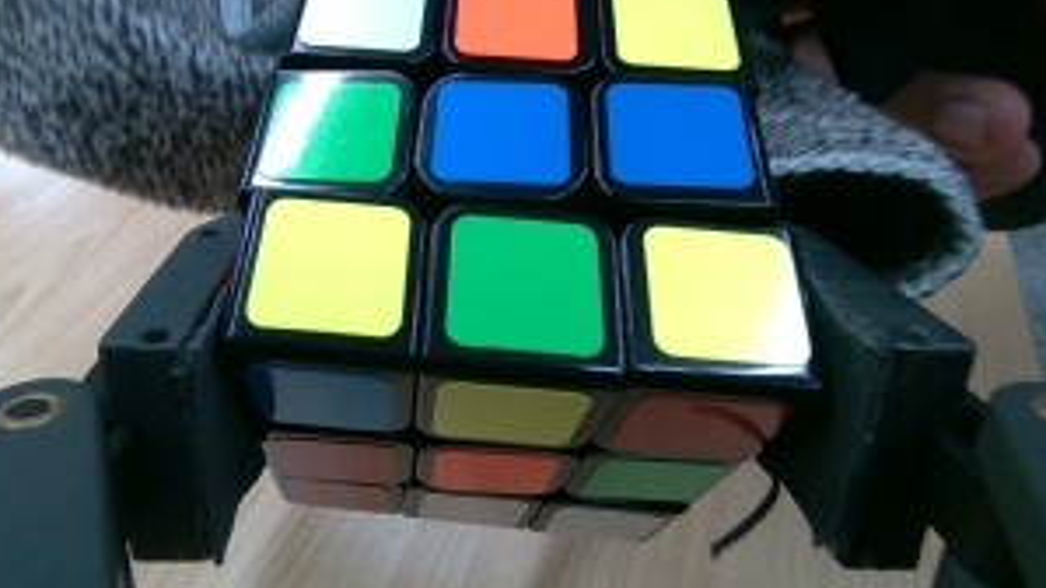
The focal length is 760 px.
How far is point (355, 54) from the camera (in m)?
0.093
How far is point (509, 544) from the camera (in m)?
0.199
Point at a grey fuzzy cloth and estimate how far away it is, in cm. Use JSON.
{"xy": [120, 12], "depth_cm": 12.7}
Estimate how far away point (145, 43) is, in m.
0.128
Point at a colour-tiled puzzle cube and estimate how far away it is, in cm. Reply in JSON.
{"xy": [523, 341], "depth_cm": 7.6}
